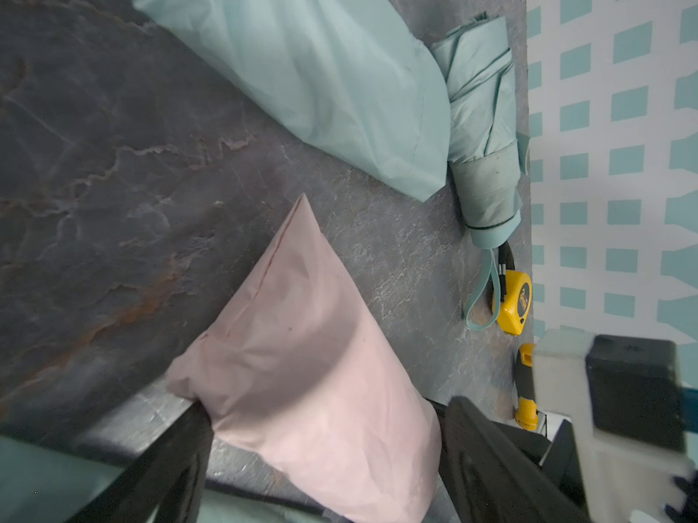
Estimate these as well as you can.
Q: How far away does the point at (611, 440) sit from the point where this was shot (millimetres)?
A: Around 135 mm.
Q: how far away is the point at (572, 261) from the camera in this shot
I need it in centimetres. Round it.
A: 46 cm.
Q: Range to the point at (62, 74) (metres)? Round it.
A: That's 0.08 m.
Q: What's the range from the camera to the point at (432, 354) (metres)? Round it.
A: 0.25 m.
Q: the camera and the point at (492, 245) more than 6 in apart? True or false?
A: True.
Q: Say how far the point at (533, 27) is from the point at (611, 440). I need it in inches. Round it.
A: Approximately 19 in.
